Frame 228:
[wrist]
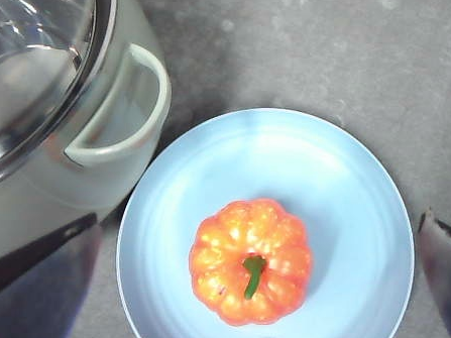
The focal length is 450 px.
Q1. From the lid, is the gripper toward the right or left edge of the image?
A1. right

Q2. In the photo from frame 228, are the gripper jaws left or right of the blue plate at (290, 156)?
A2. left

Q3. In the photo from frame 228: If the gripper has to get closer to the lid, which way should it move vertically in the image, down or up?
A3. up

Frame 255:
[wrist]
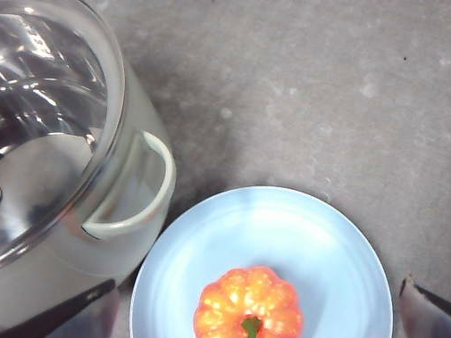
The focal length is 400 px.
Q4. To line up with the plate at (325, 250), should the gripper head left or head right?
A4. right

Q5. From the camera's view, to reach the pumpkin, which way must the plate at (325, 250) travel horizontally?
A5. left

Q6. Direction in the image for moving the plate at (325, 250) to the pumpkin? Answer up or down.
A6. down

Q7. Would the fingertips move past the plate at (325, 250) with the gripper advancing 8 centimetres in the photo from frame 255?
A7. no

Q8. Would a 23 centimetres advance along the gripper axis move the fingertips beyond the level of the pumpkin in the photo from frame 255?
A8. yes

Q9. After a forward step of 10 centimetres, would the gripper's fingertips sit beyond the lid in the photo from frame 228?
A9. no

